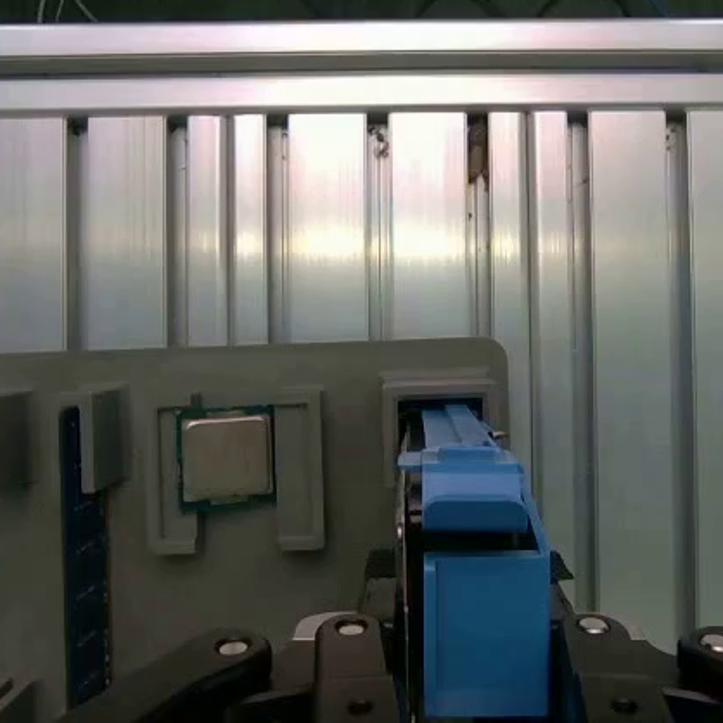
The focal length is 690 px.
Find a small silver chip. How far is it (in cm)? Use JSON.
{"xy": [225, 447], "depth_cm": 25.2}
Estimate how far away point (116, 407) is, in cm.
25.6
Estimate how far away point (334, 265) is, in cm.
27.3
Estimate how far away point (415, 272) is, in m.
0.273
